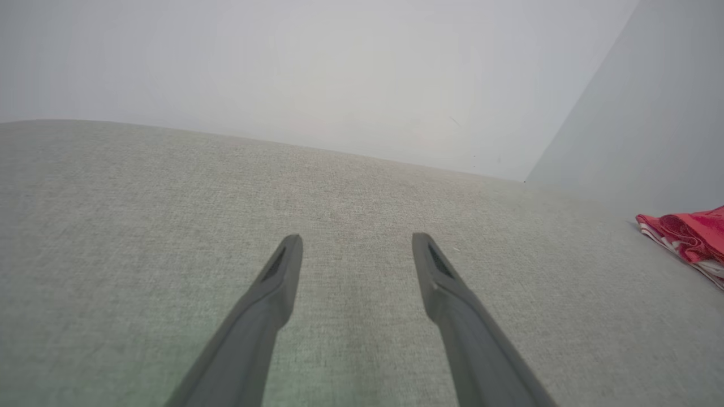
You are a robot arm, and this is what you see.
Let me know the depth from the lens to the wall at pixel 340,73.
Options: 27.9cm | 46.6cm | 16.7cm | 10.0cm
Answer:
46.6cm
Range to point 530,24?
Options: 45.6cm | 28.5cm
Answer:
45.6cm
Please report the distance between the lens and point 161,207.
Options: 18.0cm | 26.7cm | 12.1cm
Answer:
18.0cm
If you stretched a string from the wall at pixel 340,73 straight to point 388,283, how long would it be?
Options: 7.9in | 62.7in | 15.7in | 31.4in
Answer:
15.7in
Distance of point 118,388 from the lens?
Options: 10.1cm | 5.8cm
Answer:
10.1cm
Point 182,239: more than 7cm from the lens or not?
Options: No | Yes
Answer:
Yes
